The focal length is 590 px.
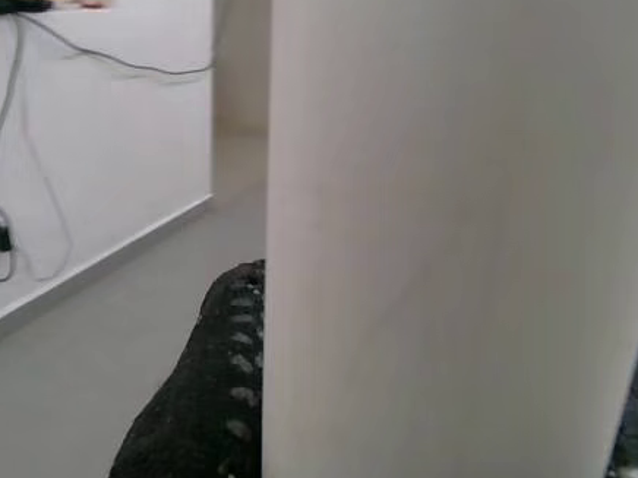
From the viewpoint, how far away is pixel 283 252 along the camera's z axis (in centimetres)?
6.3

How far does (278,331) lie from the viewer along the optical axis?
0.202 ft

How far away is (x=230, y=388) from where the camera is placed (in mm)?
65

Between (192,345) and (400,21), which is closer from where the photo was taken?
(400,21)

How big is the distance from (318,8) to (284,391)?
38 mm

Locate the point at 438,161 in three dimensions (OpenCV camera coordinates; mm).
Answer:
(11, -7, 55)

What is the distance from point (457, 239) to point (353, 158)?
1.3cm

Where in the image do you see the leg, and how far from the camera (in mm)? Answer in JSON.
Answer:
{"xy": [485, 247], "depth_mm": 56}

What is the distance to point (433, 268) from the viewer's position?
58 millimetres

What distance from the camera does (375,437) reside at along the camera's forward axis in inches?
2.29

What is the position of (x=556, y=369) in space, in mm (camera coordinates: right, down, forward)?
(24, 13, 60)

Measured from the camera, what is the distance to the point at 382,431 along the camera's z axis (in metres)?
0.058

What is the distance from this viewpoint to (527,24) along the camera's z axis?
0.167 feet

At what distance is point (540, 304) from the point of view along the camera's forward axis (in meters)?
0.058
